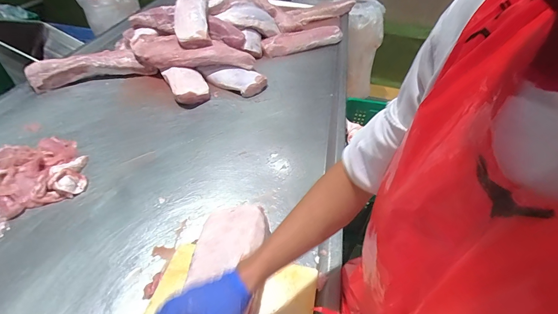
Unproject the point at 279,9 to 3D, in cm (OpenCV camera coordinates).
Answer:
(0.6, -92.1, 187.0)

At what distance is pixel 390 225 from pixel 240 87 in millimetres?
962

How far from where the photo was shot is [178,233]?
0.70 metres

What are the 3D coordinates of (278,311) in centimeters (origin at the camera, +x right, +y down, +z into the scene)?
(-0.1, 28.4, 54.9)

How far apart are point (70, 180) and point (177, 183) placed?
0.875 feet

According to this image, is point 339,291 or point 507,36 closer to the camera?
point 507,36

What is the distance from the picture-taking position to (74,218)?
0.72 metres

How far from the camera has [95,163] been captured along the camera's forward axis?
2.841 ft

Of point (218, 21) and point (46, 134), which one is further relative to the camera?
point (218, 21)

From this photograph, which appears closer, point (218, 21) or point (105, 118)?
point (105, 118)

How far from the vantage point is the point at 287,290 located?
576 millimetres

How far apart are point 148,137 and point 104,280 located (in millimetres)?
479

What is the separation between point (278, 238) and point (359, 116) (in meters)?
1.00

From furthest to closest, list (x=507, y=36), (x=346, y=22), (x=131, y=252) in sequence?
(x=346, y=22) > (x=131, y=252) > (x=507, y=36)

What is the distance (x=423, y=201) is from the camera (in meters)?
0.26

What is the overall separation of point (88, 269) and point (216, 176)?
0.36 meters

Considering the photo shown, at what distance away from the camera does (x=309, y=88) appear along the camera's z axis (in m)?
1.25

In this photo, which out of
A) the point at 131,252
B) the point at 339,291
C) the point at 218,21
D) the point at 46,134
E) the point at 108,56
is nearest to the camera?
the point at 339,291

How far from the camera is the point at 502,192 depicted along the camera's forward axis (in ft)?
0.59

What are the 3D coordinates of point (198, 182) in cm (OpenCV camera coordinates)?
(-22.0, 6.9, 81.8)

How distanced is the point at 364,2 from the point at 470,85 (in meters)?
2.42

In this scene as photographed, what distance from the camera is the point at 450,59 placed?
10.08 inches

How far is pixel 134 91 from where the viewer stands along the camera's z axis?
3.877 feet
